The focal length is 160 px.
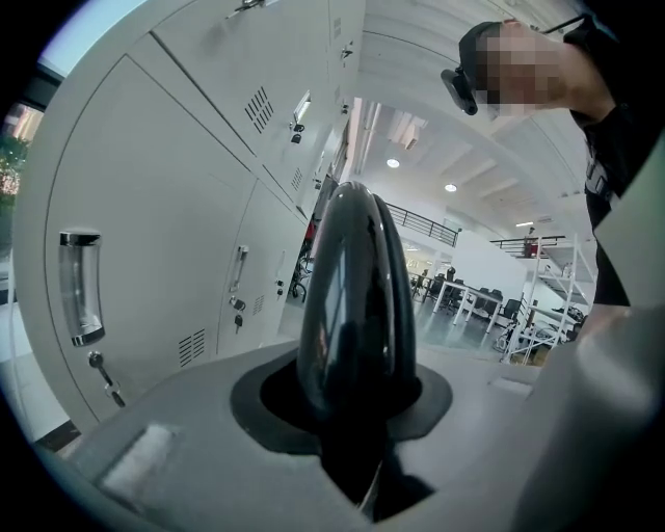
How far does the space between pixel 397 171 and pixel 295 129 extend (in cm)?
791.2

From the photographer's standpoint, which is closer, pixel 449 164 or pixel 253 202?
pixel 253 202

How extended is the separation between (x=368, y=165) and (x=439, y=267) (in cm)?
566.7

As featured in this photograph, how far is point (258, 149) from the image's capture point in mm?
236

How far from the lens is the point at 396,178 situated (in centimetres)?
659.6

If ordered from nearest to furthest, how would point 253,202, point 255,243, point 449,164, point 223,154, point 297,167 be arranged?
1. point 223,154
2. point 253,202
3. point 255,243
4. point 297,167
5. point 449,164

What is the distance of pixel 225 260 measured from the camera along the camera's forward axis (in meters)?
0.261

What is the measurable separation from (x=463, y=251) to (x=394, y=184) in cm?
454.4

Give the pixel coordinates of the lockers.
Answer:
(156, 208)

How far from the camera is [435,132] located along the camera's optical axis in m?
3.917

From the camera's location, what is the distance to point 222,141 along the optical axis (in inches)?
6.17

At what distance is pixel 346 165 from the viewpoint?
611.2cm

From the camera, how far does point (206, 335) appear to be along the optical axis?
24.0 centimetres

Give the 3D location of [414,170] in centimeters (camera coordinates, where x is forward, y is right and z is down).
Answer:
(631.1, 371.6, -427.4)

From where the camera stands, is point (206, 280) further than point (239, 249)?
No

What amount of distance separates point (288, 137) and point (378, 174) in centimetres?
777.0

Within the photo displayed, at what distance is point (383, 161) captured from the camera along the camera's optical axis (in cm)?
634.3

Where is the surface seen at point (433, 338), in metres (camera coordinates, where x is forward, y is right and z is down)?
(2.098, 1.562, 1.205)
